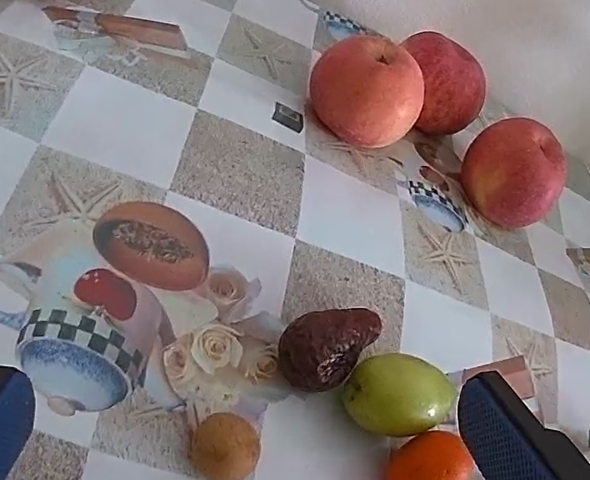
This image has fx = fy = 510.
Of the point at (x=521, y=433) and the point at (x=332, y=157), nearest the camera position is the point at (x=521, y=433).
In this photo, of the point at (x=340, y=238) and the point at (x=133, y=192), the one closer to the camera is the point at (x=133, y=192).
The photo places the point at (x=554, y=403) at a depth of 292 millimetres.
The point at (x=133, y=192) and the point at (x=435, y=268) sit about 176 millimetres from each other.
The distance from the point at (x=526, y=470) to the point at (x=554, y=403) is 254 millimetres.
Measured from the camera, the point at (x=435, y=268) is 296 millimetres away.
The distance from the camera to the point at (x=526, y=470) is 81 millimetres.
